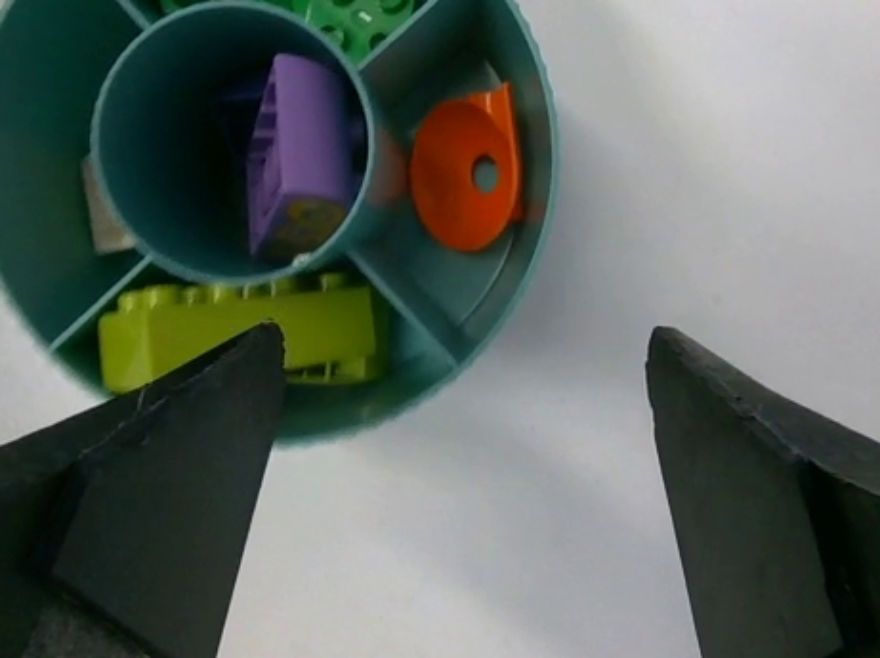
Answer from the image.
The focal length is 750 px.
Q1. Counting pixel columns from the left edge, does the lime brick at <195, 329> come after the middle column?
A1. No.

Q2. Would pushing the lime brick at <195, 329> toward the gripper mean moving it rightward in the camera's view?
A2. Yes.

